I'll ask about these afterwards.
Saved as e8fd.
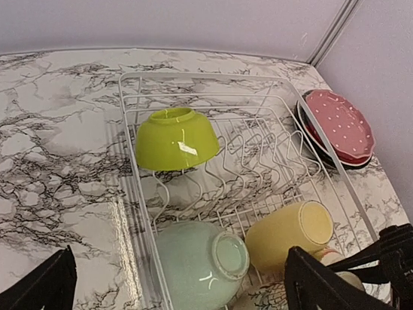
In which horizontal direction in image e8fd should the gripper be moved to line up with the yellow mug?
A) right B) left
A) right

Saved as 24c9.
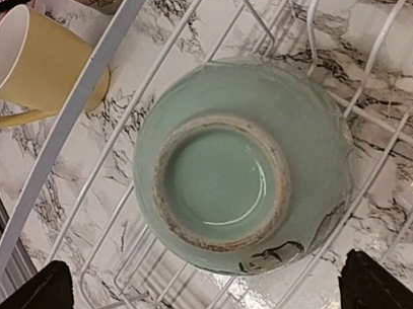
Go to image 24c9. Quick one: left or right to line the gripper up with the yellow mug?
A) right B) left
B) left

